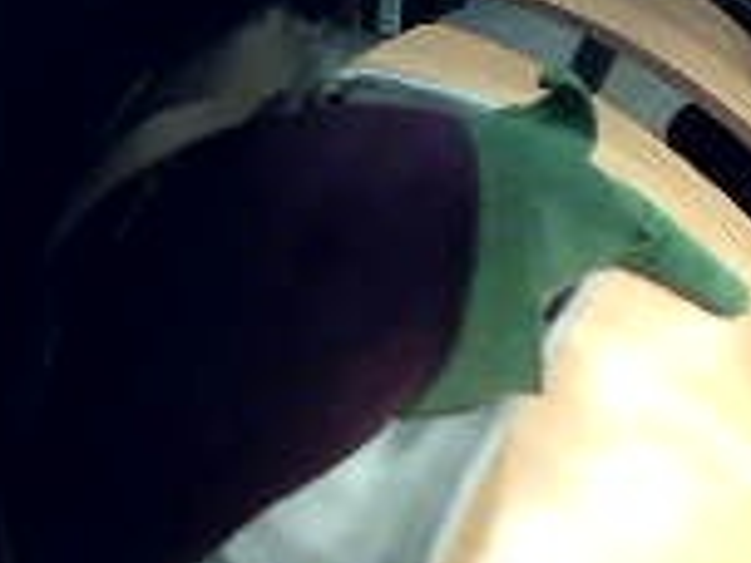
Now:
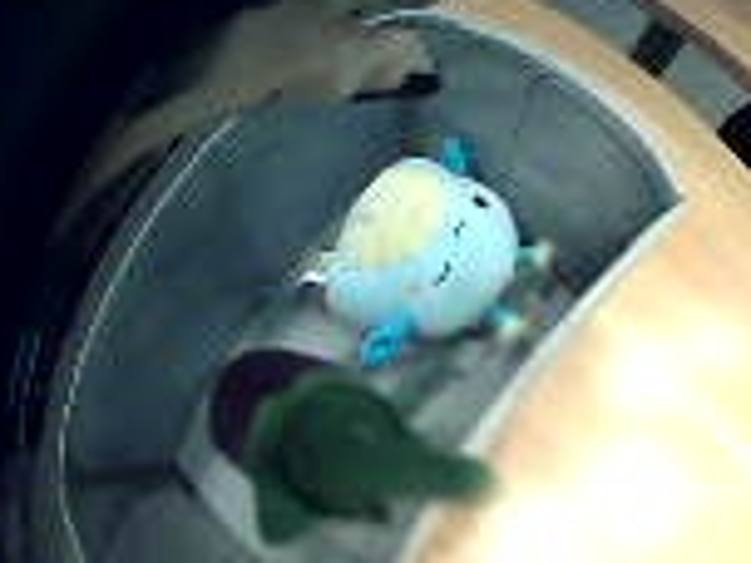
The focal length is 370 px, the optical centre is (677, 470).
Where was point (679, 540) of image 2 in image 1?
[679, 534]
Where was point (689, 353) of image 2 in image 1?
[665, 356]
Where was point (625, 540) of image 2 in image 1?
[628, 540]
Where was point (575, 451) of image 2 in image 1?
[570, 463]
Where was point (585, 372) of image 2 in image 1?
[569, 388]
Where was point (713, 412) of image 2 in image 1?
[696, 408]
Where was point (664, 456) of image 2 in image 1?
[654, 457]
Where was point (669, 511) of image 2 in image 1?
[666, 507]
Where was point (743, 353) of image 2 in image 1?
[716, 348]
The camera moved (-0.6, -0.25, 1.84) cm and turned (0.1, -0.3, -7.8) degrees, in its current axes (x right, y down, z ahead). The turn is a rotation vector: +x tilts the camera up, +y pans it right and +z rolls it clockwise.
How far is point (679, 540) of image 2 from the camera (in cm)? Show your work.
In image 1: (679, 534)
Lens distortion: small
Without the rotation = (679, 534) rotated by (-0.1, 0.3, 7.8) degrees = (672, 534)
Disparity in x = 672 − 679 = -7 px, too small to triangulate
Depth by eye ≈ 35.0 cm
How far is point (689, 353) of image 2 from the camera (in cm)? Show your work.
In image 1: (665, 356)
Lens distortion: small
Without the rotation = (665, 356) rotated by (-0.1, 0.3, 7.8) degrees = (682, 356)
Disparity in x = 682 − 689 = -7 px, too small to triangulate
Depth by eye ≈ 34.0 cm
